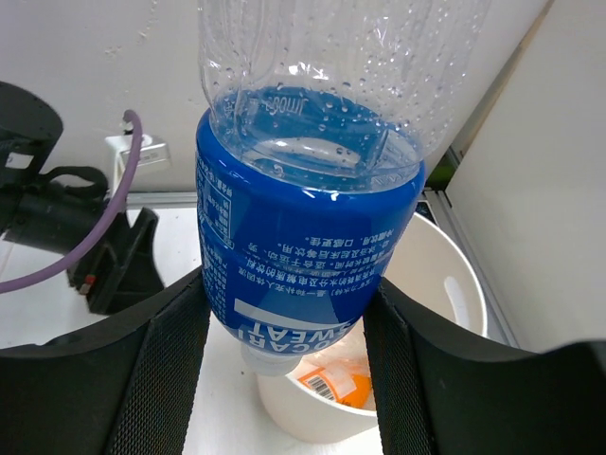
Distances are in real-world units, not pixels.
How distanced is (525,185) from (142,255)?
50.8 cm

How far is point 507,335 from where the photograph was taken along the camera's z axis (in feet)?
1.844

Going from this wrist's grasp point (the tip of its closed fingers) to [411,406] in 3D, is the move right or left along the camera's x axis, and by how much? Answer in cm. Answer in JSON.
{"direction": "right", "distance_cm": 2.9}

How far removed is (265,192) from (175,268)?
1.682 ft

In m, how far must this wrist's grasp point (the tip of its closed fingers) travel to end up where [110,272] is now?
0.230

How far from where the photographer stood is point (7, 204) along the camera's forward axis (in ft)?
0.932

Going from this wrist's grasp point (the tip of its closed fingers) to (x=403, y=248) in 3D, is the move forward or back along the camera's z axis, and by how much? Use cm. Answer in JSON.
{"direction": "forward", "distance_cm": 21.5}

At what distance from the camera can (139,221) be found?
319mm

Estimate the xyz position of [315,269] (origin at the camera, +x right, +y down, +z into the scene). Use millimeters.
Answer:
(3, 9, 92)

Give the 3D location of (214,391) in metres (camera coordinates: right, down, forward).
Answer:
(-0.111, 0.196, 0.459)

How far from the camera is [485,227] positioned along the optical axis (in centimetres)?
61.9

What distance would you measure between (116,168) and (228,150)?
0.276 meters

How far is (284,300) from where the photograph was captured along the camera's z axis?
0.099 metres

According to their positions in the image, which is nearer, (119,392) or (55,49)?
(119,392)

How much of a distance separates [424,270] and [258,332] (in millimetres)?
278

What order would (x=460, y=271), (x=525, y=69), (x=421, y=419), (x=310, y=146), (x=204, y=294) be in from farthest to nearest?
(x=525, y=69) → (x=460, y=271) → (x=204, y=294) → (x=310, y=146) → (x=421, y=419)

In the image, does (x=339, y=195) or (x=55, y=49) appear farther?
(x=55, y=49)

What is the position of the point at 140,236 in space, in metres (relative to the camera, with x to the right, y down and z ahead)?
(-0.140, 0.003, 0.318)

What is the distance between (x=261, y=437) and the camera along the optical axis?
1.425ft

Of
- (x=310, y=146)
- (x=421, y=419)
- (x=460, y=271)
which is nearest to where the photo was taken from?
(x=421, y=419)

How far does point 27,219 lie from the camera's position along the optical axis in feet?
0.975

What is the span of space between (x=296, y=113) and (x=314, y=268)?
45 millimetres

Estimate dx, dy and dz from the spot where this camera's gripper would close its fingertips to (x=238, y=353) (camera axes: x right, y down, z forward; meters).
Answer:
(-0.080, 0.142, 0.341)

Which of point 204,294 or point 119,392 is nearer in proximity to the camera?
point 119,392

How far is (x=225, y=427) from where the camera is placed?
1.430 ft

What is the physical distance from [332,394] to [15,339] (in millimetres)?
405

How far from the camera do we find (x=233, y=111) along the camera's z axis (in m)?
0.098
